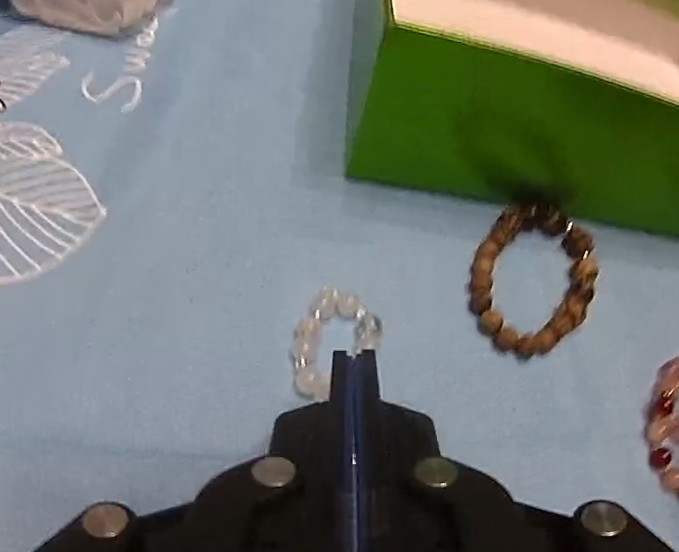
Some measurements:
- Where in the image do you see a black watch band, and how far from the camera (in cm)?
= No black watch band visible
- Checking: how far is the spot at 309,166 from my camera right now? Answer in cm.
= 21.5
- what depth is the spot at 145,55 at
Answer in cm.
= 23.7
